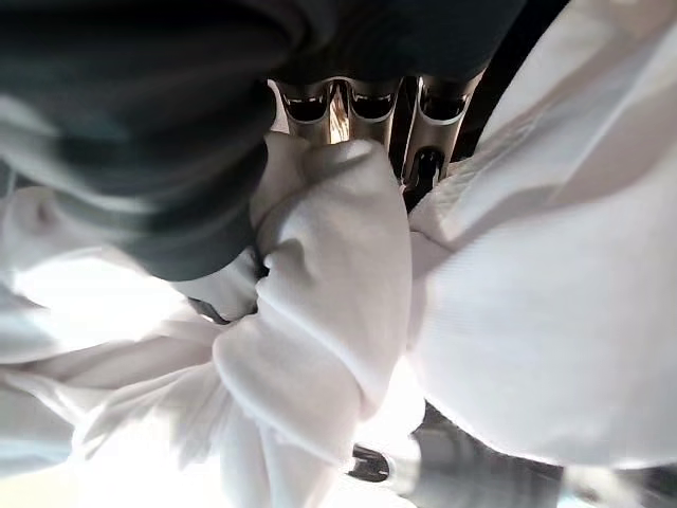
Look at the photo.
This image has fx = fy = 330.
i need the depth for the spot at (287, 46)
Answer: 5.6 centimeters.
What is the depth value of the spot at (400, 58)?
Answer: 7.2 centimeters.
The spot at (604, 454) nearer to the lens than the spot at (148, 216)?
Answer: No.
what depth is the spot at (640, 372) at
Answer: 10.3 centimeters.
